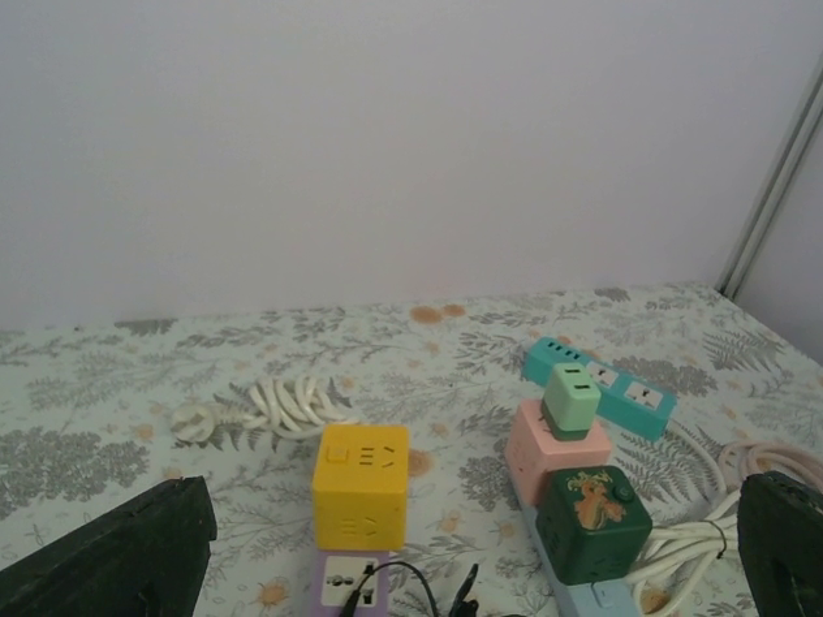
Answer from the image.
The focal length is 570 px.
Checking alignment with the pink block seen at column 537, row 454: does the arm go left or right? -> Right.
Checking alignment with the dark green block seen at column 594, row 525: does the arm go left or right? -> Right.
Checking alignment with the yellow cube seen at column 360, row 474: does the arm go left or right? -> Left.
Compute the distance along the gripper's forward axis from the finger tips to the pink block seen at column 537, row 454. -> Approx. 26 centimeters.
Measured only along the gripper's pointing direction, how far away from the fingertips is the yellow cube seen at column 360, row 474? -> Approx. 20 centimeters.
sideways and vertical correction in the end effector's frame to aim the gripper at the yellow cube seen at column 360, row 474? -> Left by 7 centimeters; down by 18 centimeters.
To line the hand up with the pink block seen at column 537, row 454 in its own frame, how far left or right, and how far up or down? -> Right by 5 centimeters; down by 21 centimeters.
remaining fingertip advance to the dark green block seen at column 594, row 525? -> Approx. 20 centimeters.
